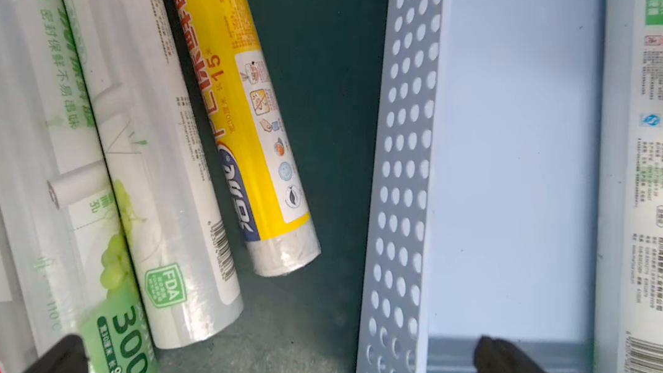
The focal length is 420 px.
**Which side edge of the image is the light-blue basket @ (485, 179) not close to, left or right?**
left

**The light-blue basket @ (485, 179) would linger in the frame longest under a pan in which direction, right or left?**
right

